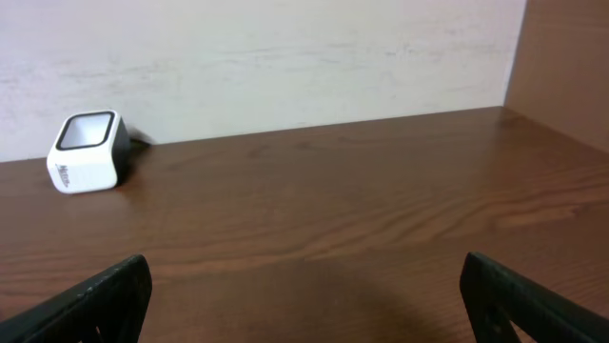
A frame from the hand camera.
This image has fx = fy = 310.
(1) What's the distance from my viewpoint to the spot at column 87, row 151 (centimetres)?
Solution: approximately 43.1 centimetres
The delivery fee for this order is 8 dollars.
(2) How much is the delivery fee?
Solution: 8 dollars
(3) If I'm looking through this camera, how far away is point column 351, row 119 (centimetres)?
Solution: approximately 61.9 centimetres
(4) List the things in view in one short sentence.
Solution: There is a small white and black device, a brown wooden surface, a white wall and two dark gripper fingers.
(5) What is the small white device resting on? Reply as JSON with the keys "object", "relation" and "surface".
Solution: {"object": "white device", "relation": "on", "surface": "brown wooden table"}
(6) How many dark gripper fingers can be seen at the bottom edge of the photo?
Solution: Two
